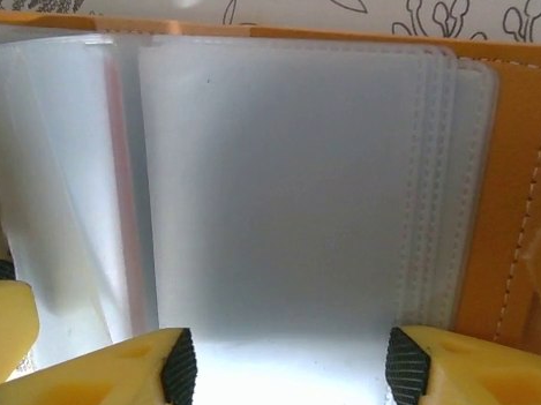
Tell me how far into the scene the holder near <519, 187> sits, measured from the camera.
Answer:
Approximately 0.076 m.
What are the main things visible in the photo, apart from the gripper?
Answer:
card holder with clear sleeves, patterned surface
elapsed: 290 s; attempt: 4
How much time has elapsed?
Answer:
290 s
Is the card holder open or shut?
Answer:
open
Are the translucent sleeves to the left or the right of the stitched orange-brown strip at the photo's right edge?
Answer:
left
